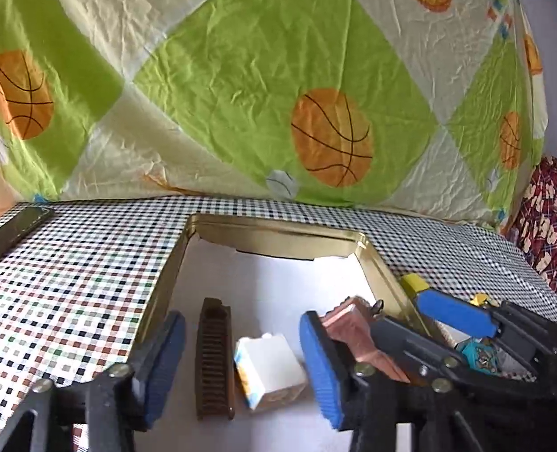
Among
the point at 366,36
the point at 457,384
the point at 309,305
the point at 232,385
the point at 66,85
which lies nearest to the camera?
the point at 457,384

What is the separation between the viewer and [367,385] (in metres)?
0.067

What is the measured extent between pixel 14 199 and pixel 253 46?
1.597ft

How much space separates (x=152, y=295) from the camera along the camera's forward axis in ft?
0.549

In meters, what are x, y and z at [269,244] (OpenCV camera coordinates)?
(-0.010, 0.020, 0.304)

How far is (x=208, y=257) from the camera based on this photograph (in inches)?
10.53

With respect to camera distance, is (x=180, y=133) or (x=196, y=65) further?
(x=180, y=133)

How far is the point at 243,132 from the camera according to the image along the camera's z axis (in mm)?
381

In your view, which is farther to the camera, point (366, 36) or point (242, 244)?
point (366, 36)

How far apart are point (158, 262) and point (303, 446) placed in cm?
23.0

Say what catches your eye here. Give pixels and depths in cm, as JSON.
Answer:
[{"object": "brown comb", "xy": [213, 363], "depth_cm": 15.2}]

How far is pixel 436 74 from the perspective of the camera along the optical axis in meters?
0.392

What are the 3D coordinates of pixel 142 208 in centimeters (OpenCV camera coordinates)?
(-20.9, -3.0, 38.3)

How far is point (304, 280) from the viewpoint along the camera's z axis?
280mm

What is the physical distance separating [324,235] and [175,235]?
0.185 metres

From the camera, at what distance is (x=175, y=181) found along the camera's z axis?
16.20 inches

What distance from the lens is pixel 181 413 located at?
0.126 meters

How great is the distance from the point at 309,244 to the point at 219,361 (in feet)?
0.586
